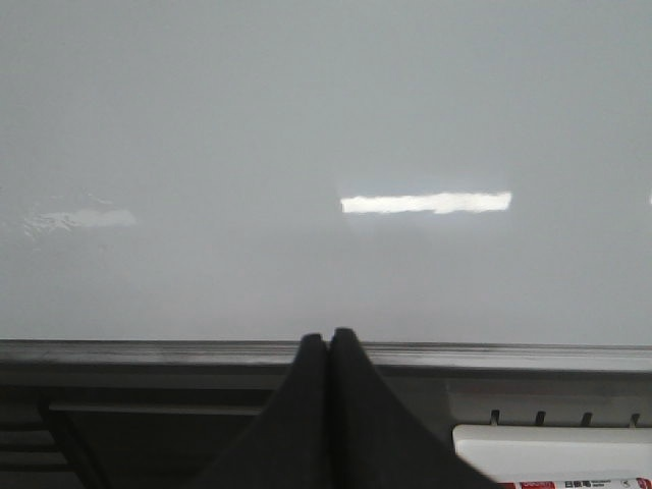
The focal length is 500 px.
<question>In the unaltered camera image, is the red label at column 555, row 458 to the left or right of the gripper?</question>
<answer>Right</answer>
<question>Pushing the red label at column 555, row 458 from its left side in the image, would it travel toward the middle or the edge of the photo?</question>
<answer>The edge</answer>
